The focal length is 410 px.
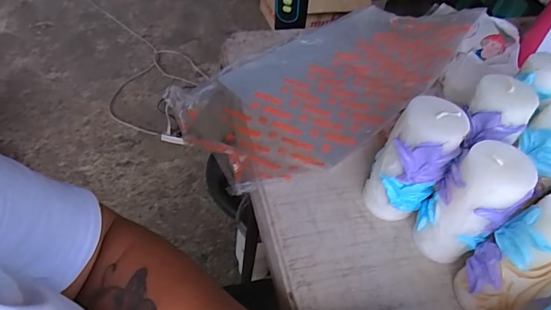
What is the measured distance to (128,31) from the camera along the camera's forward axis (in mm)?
1850

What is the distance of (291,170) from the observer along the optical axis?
389mm

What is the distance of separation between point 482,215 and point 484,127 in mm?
83

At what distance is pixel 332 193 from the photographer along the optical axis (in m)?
0.38

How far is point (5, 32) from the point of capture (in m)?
1.75

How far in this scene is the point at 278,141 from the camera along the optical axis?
41.8cm

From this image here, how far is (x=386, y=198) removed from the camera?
13.80 inches

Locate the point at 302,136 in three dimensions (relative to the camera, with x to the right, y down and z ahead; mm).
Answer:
(28, -19, 424)

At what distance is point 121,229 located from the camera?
1.066ft

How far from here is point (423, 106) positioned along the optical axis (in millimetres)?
311

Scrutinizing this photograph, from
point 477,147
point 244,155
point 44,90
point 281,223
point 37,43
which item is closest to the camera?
point 477,147

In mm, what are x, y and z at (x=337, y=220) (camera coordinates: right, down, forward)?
(54, 59, 361)

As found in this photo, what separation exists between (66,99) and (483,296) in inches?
62.14

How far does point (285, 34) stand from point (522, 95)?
30.6 centimetres

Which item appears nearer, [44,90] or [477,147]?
[477,147]

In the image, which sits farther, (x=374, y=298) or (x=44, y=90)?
(x=44, y=90)

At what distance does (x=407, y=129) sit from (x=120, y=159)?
1191 mm

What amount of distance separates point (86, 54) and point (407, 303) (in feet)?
5.58

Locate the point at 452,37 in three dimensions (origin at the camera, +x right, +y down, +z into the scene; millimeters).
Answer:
(211, -140, 497)

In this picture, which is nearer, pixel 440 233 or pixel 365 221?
pixel 440 233

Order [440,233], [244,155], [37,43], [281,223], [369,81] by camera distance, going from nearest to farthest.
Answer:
1. [440,233]
2. [281,223]
3. [244,155]
4. [369,81]
5. [37,43]

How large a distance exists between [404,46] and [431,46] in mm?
35

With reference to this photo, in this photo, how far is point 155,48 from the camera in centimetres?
176.1
